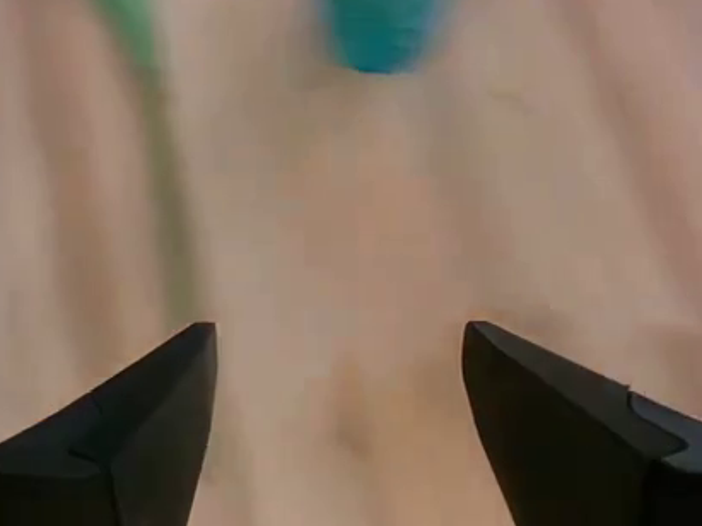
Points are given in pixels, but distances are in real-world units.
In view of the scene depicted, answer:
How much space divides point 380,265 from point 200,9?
153mm

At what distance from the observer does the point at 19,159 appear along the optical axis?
0.256 meters

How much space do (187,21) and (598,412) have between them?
10.15 inches

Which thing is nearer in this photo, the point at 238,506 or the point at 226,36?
the point at 238,506

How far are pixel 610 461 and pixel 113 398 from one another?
0.206 feet

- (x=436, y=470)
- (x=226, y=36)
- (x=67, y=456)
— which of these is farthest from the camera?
(x=226, y=36)

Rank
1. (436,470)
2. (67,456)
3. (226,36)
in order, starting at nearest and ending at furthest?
1. (67,456)
2. (436,470)
3. (226,36)

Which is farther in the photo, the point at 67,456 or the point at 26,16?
the point at 26,16

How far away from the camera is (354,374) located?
22.9cm

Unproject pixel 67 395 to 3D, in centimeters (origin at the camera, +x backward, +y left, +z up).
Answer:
(-23.5, 12.6, -5.9)

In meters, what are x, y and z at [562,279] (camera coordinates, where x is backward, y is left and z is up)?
(-0.230, -0.084, -0.006)

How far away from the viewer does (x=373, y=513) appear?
21.9 centimetres

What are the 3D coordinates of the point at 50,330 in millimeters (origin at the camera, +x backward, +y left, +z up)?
(-241, 137, -31)

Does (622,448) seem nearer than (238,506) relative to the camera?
Yes

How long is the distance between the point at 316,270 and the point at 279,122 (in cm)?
7.1

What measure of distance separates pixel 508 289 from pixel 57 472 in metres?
0.200

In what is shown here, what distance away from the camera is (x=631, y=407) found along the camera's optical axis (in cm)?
7.5

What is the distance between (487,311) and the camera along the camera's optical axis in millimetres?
229

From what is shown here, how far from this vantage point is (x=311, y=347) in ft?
0.760

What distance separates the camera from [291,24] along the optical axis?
25.7 centimetres

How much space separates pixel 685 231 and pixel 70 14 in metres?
0.299

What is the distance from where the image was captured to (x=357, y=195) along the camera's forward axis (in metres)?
0.241

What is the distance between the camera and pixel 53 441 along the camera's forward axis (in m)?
0.059
